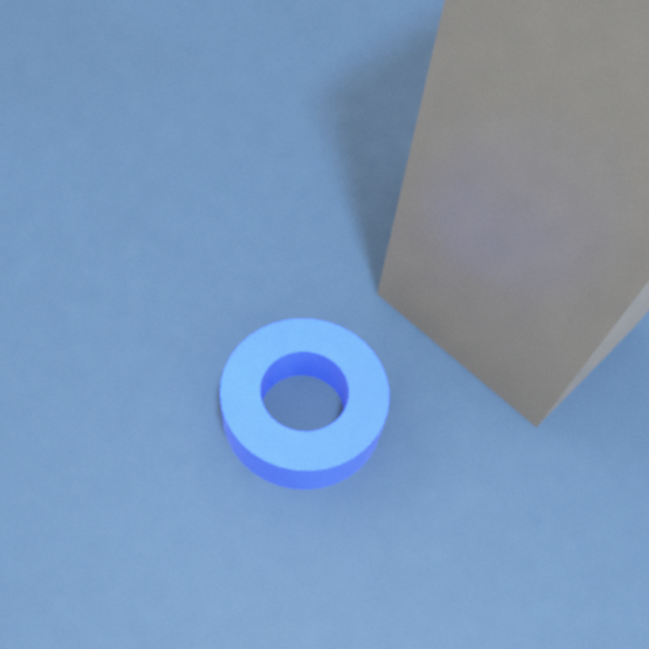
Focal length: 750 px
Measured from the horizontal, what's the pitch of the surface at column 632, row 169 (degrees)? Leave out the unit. 90
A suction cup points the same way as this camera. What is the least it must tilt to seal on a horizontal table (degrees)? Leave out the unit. 32
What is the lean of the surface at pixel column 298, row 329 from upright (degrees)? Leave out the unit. 90
